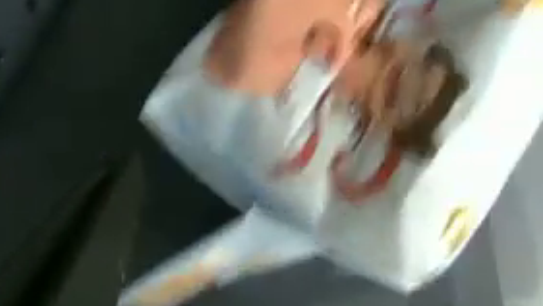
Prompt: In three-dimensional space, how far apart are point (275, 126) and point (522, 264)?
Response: 4.8 in.

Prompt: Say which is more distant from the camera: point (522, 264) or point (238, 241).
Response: Point (522, 264).

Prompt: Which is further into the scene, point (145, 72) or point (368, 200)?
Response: Point (145, 72).

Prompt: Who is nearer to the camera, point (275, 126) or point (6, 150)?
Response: Point (275, 126).

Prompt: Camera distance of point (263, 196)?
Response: 5.4 in.

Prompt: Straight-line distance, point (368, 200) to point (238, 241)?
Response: 1.3 in.

